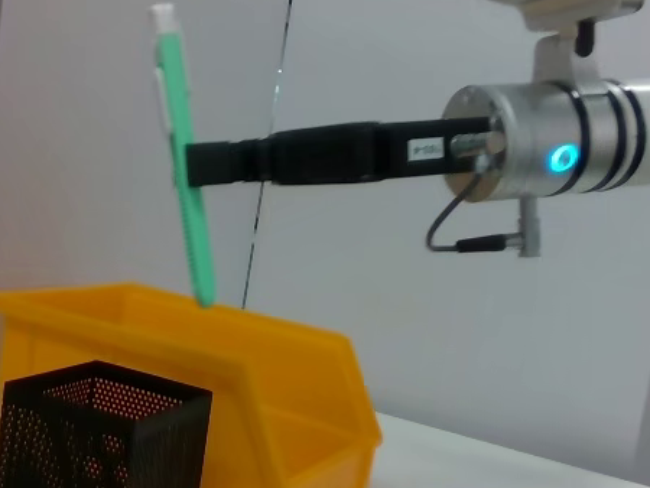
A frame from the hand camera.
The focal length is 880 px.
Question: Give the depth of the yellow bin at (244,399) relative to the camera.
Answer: 18.0 inches

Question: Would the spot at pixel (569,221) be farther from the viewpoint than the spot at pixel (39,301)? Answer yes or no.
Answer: yes

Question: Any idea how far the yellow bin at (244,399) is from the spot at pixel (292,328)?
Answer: 5.4 inches

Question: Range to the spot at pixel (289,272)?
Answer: 36.7 inches

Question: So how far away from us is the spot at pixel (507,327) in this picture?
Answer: 34.3 inches

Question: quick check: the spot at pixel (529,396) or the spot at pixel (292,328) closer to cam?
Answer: the spot at pixel (292,328)

